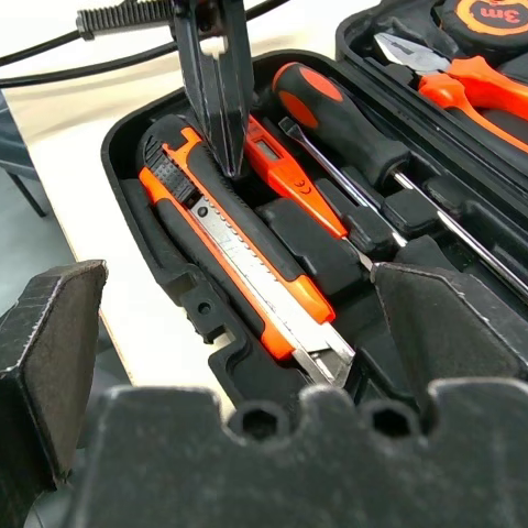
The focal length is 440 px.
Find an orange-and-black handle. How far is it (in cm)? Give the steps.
Location: (310, 98)
Opposite edges: (321, 140), (354, 103)
Size in pixels = sqrt((354 - 321)**2 + (140 - 103)**2) = 50 px
Real size ~ 2.4 cm
Distance = focal length * real size / size in pixels = 440 * 2.4 / 50 = 21.1 cm
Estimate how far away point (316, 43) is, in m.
0.292
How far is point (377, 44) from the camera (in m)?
0.253
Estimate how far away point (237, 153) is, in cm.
19.9
